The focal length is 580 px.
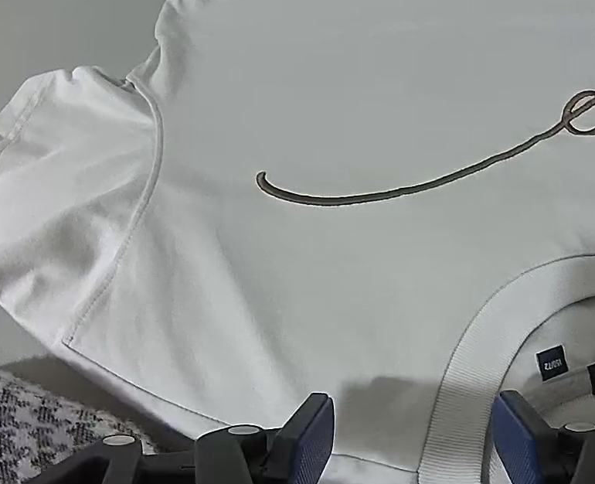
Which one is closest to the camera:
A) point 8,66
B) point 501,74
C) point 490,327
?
point 490,327

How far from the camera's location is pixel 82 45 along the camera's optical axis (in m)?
0.371

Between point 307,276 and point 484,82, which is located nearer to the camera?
point 307,276

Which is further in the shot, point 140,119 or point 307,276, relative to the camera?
point 140,119

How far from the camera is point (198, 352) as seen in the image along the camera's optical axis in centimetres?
19.8

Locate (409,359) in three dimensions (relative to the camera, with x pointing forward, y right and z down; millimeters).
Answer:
(188, 37, 39)

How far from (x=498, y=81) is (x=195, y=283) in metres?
0.193

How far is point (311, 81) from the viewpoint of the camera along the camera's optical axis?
30.5 cm

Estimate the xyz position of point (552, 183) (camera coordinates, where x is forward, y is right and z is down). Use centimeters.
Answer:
(23.4, 11.1, -2.7)

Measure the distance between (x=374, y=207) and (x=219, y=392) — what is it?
0.325 ft

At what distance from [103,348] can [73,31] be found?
0.284 metres

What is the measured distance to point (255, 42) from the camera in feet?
1.107

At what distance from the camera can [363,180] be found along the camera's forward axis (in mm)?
249

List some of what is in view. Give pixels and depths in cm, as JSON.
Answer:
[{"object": "white T-shirt", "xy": [413, 71], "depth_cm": 30.3}]

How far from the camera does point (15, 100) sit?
0.303 meters

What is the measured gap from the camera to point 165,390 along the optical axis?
0.191m

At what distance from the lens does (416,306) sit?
0.201 metres

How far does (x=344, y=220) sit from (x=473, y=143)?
7.8 centimetres
